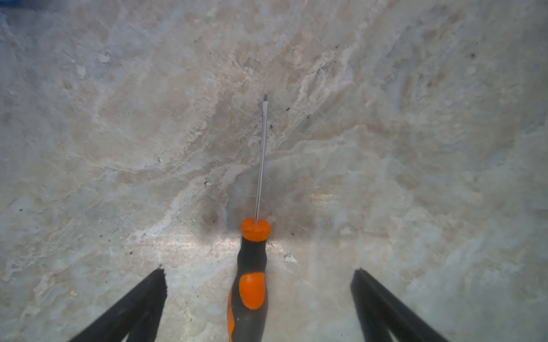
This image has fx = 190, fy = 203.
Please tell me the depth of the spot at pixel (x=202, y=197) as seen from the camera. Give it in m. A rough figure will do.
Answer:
Maybe 0.13 metres.
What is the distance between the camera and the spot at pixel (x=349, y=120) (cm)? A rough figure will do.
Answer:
Close to 12 centimetres.
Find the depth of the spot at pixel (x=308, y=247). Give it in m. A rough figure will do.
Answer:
Approximately 0.13 metres.
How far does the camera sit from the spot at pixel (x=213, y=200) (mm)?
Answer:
Estimated at 127 millimetres.
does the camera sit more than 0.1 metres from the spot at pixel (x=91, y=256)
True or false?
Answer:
True.
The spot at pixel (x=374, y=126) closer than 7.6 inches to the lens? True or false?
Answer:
True.
